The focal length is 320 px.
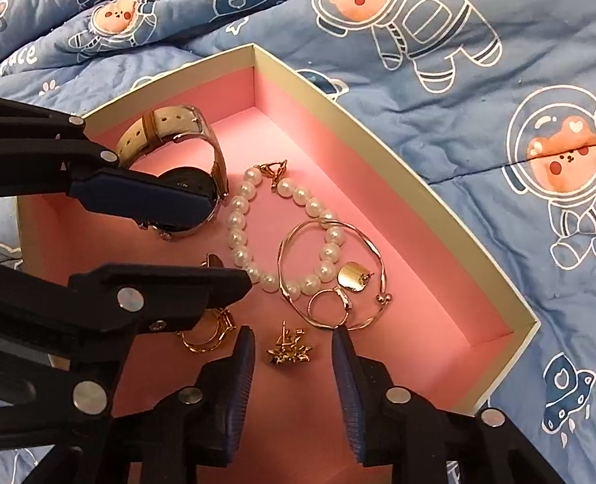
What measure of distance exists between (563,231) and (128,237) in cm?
23.9

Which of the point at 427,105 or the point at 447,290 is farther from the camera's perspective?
the point at 427,105

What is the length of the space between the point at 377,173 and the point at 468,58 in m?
0.090

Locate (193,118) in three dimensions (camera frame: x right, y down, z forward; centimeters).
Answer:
(-4.2, -5.0, 11.9)

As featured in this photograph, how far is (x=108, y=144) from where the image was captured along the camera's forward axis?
0.485 ft

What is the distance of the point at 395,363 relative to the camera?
13.2 centimetres

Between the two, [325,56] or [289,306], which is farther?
[325,56]

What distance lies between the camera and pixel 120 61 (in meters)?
0.205

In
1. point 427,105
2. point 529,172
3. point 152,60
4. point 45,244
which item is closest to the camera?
point 45,244

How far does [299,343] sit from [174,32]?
0.817 ft

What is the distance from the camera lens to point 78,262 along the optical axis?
139 mm

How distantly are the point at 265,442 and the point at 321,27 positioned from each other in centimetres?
22.3

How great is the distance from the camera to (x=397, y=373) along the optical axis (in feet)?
0.427

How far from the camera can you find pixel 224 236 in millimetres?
154

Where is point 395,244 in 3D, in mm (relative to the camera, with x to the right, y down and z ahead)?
(47, 1, 151)

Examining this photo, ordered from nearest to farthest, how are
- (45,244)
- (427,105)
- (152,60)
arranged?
(45,244)
(427,105)
(152,60)

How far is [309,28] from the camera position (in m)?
0.170

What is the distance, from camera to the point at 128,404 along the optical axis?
0.370 feet

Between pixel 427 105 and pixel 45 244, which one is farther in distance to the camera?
pixel 427 105

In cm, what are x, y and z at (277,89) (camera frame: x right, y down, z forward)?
(-1.1, -8.4, 16.3)

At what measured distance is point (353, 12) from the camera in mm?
149

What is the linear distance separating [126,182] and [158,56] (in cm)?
18.0

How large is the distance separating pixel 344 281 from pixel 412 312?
0.036 meters
